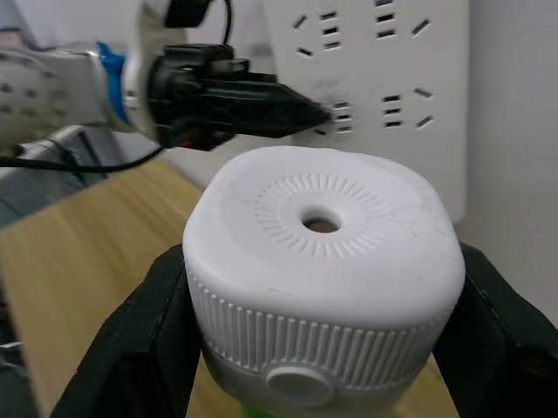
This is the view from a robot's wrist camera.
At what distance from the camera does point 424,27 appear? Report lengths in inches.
6.0 inches
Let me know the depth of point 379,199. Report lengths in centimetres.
8.0 centimetres
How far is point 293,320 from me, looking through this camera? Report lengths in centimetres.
5.7 centimetres
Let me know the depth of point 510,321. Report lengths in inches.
2.4 inches
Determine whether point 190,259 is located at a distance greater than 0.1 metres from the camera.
no
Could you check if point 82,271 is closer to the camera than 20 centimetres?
no
